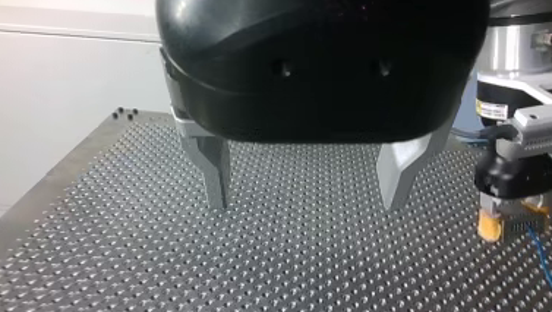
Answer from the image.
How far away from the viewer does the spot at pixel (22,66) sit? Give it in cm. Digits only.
148.9

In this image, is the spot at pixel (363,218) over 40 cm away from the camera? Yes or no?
yes

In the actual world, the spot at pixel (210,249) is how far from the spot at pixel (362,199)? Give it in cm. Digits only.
25.3

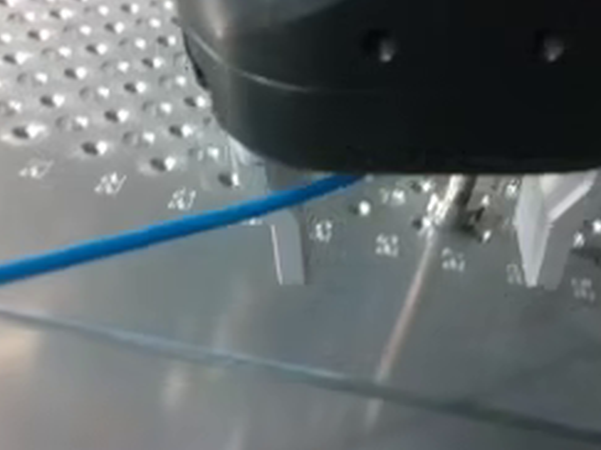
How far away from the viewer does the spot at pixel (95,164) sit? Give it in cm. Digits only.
22.1

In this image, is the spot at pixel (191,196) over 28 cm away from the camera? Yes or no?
no

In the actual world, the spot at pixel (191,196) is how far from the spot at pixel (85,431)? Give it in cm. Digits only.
8.3

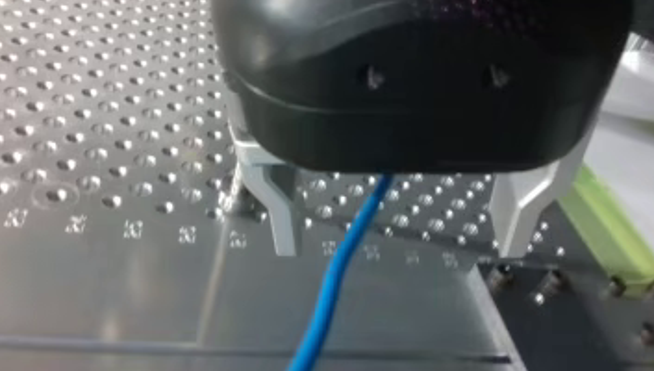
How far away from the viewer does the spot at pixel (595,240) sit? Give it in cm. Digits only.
31.2

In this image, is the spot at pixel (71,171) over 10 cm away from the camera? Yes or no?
yes

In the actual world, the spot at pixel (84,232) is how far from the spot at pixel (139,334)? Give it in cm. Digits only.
5.1

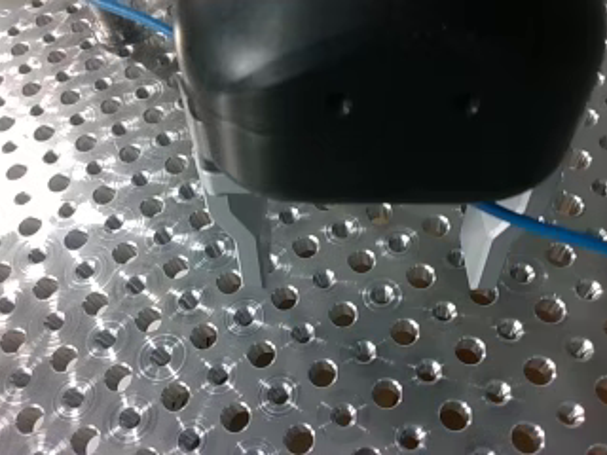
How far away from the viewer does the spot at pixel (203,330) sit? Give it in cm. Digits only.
19.1

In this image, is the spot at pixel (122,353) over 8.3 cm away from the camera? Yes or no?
yes

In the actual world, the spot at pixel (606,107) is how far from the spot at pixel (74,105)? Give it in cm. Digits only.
21.2

